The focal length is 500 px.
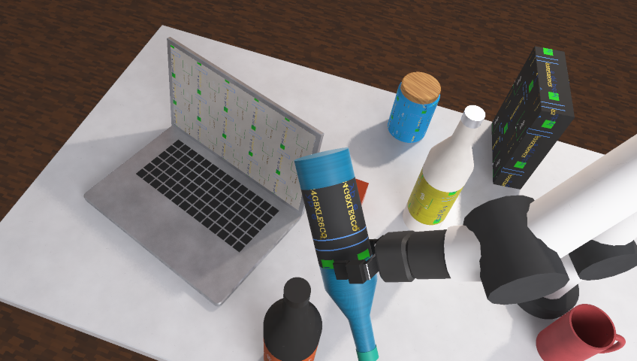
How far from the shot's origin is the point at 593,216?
526mm

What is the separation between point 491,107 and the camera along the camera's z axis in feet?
7.175

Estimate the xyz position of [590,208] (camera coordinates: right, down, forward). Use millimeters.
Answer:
(286, 30, 526)

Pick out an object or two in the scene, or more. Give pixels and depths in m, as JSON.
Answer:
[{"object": "bottle", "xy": [292, 325], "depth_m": 0.591}, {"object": "jar", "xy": [414, 107], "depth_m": 0.979}, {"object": "box", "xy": [531, 117], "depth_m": 0.888}, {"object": "mug", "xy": [587, 327], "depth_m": 0.807}]

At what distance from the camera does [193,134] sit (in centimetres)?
100.1

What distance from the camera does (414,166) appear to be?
3.409 feet

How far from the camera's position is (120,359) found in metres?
1.465

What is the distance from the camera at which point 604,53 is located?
8.086 feet

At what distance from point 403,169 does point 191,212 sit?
0.434m

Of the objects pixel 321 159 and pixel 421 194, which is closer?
pixel 321 159

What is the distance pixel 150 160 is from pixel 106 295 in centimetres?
27.5

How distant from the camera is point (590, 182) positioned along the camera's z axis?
533mm

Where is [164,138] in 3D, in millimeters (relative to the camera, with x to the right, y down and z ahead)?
(-311, -86, 1012)

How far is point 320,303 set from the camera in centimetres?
85.4

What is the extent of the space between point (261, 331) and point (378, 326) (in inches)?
7.76

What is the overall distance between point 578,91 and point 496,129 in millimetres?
1491

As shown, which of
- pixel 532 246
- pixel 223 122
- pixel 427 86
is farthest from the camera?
pixel 427 86

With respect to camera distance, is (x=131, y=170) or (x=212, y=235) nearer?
(x=212, y=235)
